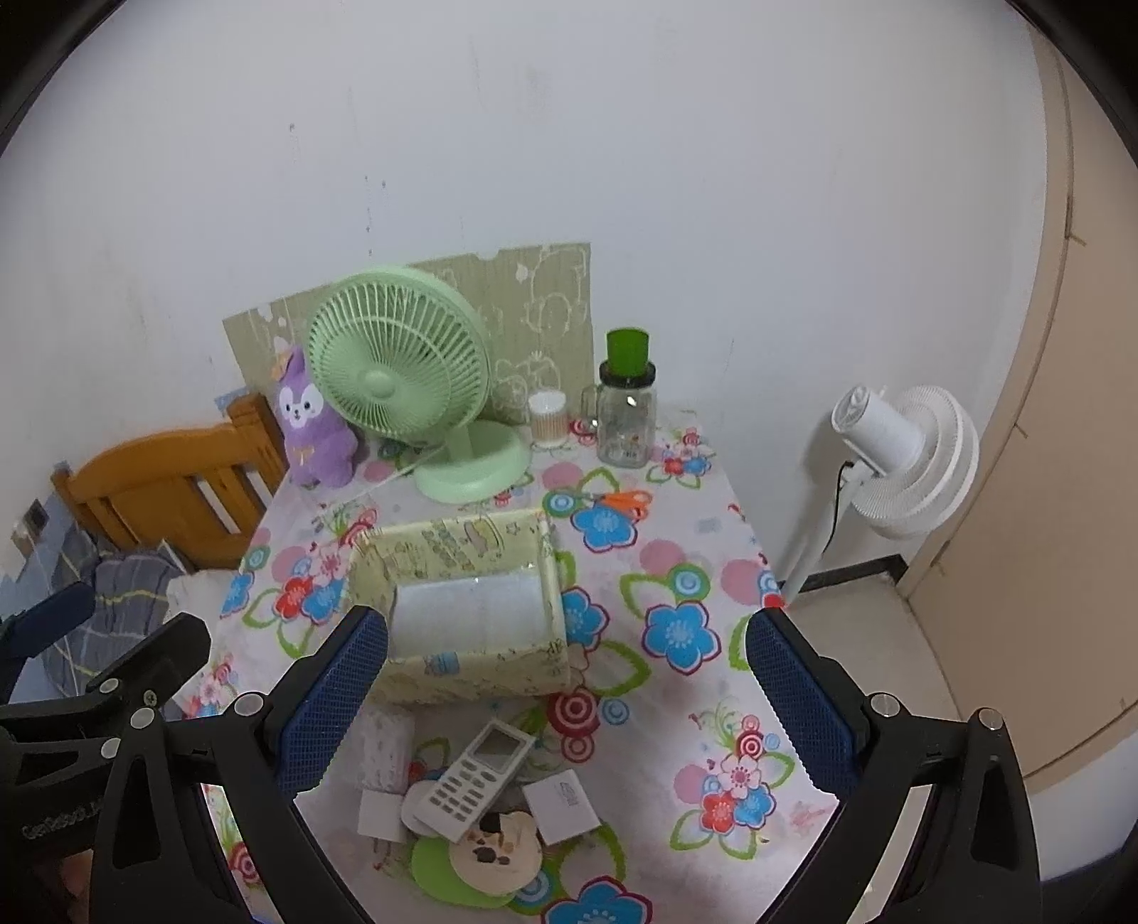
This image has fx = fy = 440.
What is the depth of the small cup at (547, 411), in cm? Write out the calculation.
Real size ≈ 8.1 cm
Opposite edges: (545, 390), (551, 444)
Size in pixels = √((551 - 545)² + (444 - 390)²) = 54 px
Depth = focal length × real size / size in pixels = 440 × 8.1 / 54 = 66.0 cm
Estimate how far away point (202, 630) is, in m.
0.102
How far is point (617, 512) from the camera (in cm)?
54.7
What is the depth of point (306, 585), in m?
0.486
